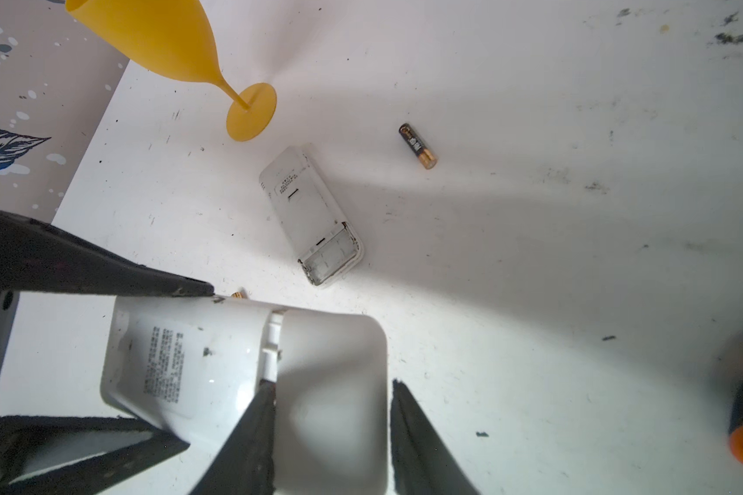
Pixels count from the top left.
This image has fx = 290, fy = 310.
Should the operator aim the camera further right or left to frame the glossy yellow goblet in the middle? Answer: left
Sweeping your eyes across the image from left to right, which do you reach first, the glossy yellow goblet or the battery at [409, 135]? Answer: the glossy yellow goblet
